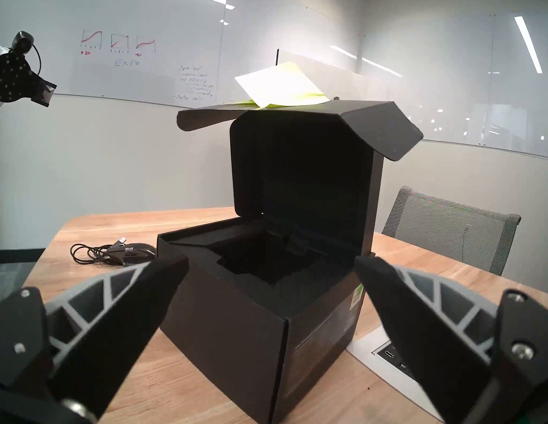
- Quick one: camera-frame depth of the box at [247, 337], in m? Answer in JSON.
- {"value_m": 0.25}
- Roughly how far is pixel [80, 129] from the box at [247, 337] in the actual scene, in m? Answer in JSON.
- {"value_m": 2.07}
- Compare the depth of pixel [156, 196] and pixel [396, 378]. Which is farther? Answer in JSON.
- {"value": "pixel [156, 196]"}
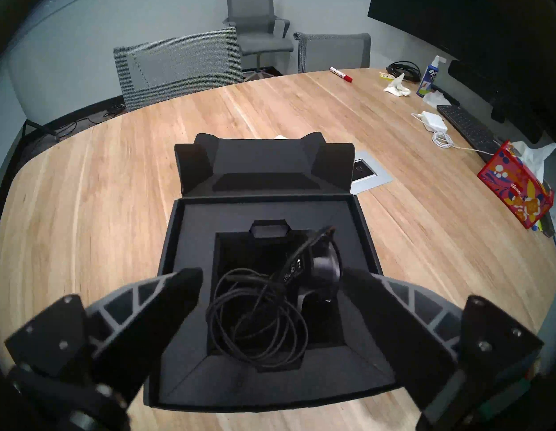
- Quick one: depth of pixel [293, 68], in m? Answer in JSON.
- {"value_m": 2.04}
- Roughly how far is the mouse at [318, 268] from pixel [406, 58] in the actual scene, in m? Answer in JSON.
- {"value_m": 1.39}
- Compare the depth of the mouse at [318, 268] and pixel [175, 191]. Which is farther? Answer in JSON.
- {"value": "pixel [175, 191]"}
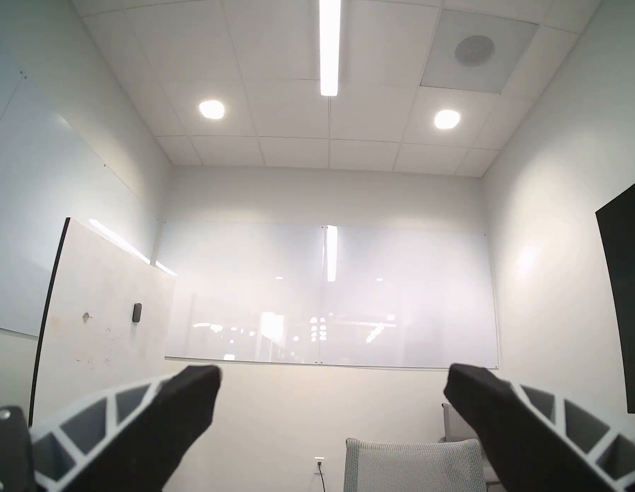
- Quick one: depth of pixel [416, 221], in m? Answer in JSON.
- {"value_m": 3.14}
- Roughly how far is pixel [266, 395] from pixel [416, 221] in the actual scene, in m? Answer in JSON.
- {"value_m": 2.01}
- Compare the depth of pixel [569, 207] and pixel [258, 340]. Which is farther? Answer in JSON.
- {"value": "pixel [258, 340]"}
